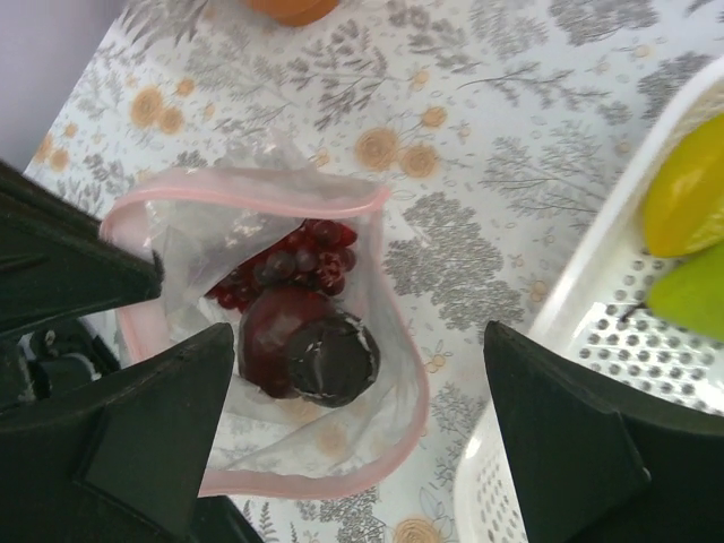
(1) Work out whether point (474, 410) or point (558, 497) is the more distant one.
Options: point (558, 497) | point (474, 410)
Solution: point (474, 410)
(2) What distance separates point (335, 402) from the camera?
Options: 0.263m | 0.114m | 0.173m | 0.399m
Solution: 0.263m
(3) So how far away from us is point (623, 411) in this picture?
Options: 0.042m | 0.249m | 0.076m | 0.137m
Solution: 0.076m
(4) What depth would a depth sensor at the camera report for point (136, 372)?
Options: 0.401m | 0.098m | 0.251m | 0.156m
Solution: 0.098m
(5) How far back from the lens is point (464, 405)?
Options: 0.078m | 0.345m | 0.127m | 0.210m
Solution: 0.345m
(6) Find the distance between point (569, 94) and the camera.
Options: 0.231m | 0.335m
Solution: 0.335m
(7) Determine the distance from point (558, 497) to point (136, 372).
Options: 0.095m | 0.052m
Solution: 0.095m
(8) Tell me how far it is between point (335, 402) and point (474, 410).
Options: 0.200m | 0.300m | 0.133m | 0.452m
Solution: 0.133m
